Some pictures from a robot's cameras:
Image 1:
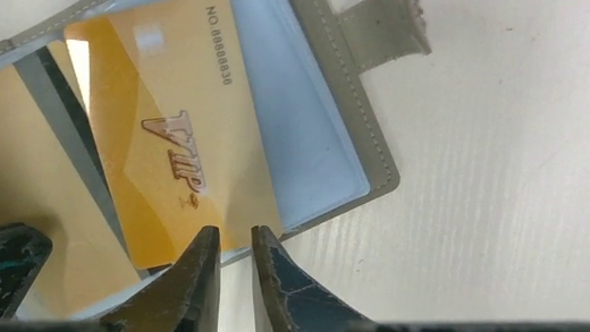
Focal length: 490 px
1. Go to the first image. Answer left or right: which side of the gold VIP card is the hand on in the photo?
right
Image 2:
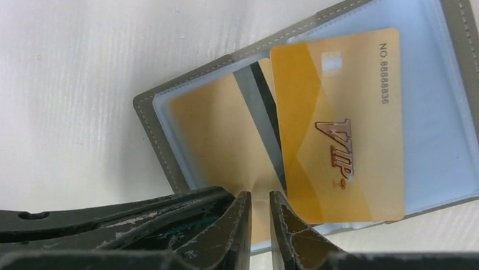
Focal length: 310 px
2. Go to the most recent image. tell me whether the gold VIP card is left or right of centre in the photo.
right
